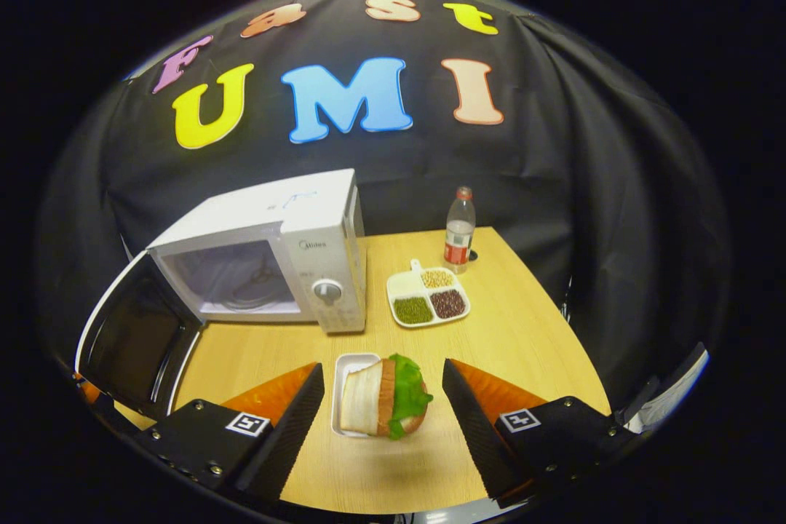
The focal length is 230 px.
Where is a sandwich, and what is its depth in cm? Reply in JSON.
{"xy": [393, 390], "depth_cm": 21.1}
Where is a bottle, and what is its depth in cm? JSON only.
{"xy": [461, 217], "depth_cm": 44.7}
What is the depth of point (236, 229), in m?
0.287
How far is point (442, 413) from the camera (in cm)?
27.1
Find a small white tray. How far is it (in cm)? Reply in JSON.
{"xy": [405, 286], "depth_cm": 50.0}
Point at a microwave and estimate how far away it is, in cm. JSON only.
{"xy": [276, 223], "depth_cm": 28.9}
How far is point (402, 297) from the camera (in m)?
0.473
